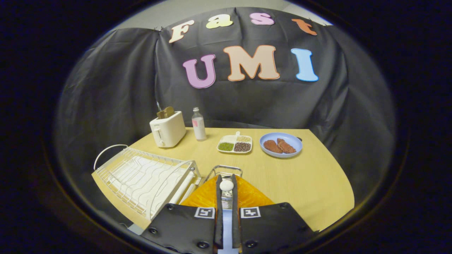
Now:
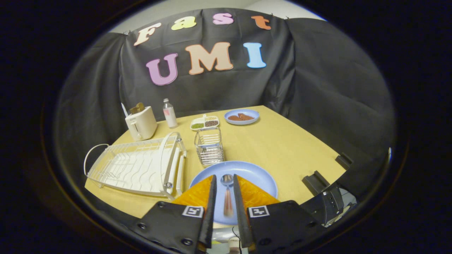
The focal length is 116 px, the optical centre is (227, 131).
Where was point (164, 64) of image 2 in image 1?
[201, 65]
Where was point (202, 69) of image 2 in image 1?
[243, 75]
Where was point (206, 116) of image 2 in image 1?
[239, 135]
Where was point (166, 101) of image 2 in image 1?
[196, 110]
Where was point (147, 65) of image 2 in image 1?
[184, 64]
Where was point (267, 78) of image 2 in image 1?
[318, 96]
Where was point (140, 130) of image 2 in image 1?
[163, 138]
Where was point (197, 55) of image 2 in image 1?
[237, 58]
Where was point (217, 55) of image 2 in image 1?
[261, 61]
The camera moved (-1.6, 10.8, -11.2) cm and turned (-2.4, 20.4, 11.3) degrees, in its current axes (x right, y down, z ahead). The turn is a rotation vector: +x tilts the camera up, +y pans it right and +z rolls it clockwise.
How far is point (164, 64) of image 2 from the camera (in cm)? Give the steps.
In image 1: (201, 65)
Lens distortion: too large to triangulate
Depth by eye: about 66.6 cm
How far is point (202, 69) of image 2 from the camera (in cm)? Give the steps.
In image 1: (243, 75)
Lens distortion: too large to triangulate
Depth by eye: about 75.0 cm
